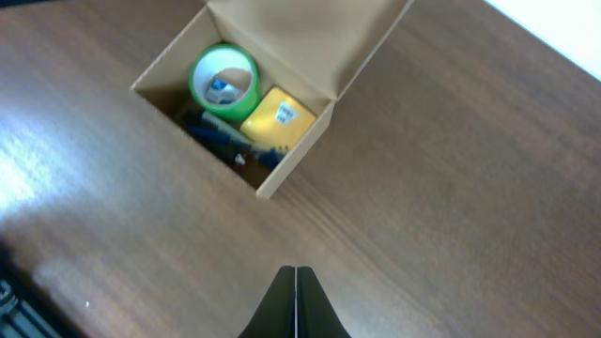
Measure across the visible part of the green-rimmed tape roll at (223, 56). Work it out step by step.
Actual size ≈ 9.6 cm
Opposite edges: (200, 55), (253, 108)
Size in the image = √((253 - 200)² + (108 - 55)²) = 75 px
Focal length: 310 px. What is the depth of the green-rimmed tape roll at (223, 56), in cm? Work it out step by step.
Distance from the camera = focal length · actual size / size in the image = 310 · 9.6 / 75 = 39.7 cm
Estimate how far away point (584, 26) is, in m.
0.394
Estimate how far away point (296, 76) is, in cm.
35.0
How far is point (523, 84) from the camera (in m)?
0.437
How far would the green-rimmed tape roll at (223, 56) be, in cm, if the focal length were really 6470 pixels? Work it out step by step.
Distance from the camera = focal length · actual size / size in the image = 6470 · 9.6 / 75 = 828.2 cm
